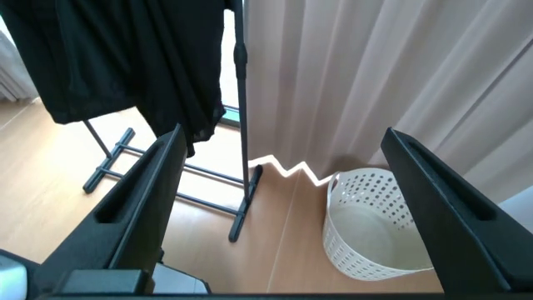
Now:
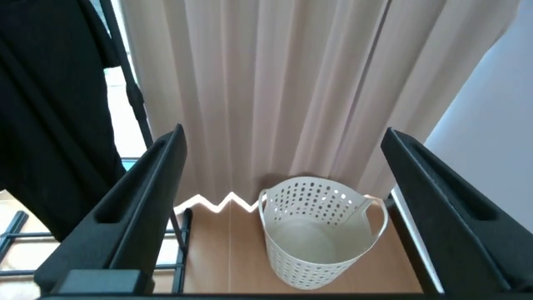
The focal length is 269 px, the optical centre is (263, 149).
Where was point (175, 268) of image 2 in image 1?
[236, 215]
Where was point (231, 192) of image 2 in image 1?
[303, 162]
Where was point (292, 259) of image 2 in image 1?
[347, 247]
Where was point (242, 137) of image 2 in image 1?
[331, 112]
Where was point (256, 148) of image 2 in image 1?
[341, 127]
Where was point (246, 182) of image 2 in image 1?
[321, 157]
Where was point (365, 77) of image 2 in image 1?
[500, 79]
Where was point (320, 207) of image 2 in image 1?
[391, 204]
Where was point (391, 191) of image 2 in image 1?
hidden
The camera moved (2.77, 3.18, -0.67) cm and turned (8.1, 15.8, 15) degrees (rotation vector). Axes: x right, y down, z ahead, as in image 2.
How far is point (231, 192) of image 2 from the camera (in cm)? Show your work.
Match in image 1: (303, 162)
Lens distortion: small
Without the rotation = (303, 162) rotated by (-8.1, -15.8, -15) degrees = (236, 199)
Shift in y = 199 - 192 = 7 px, too small to triangulate
Depth ≈ 138.5 cm
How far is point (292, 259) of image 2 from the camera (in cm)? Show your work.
Match in image 1: (347, 247)
Lens distortion: small
Without the rotation = (347, 247) rotated by (-8.1, -15.8, -15) degrees = (300, 269)
Shift in y = 269 - 259 = 10 px
Pixels from centre = 269 - 149 = 120 px
Depth = (focal length * move down - pixels from centre * move ahead) / shift = (269 * 3.18 - 120 * (-0.67)) / 10 = (855.42 - (-80.4)) / 10 = 935.82 / 10 = 93.6 cm
